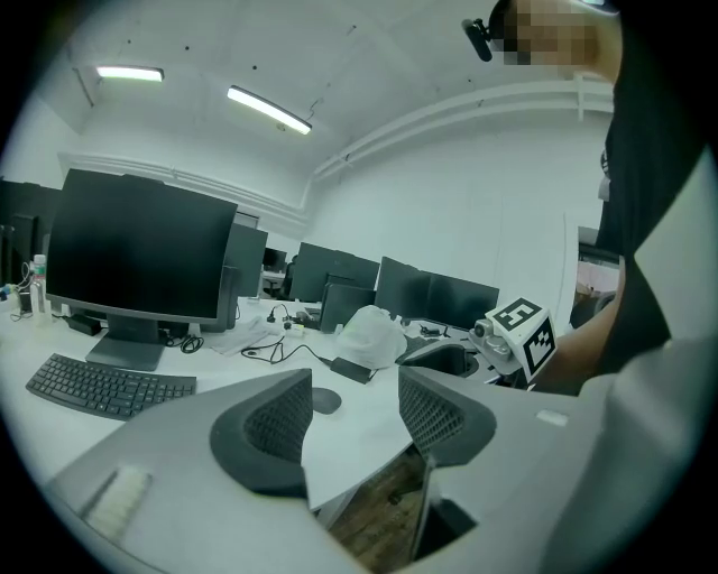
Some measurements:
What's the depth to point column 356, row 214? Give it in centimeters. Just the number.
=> 244.1
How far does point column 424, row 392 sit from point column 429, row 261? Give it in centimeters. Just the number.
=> 164.7
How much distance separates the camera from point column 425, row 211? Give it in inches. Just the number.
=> 64.4
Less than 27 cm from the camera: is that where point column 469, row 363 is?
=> Yes.
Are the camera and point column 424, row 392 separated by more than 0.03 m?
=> Yes.
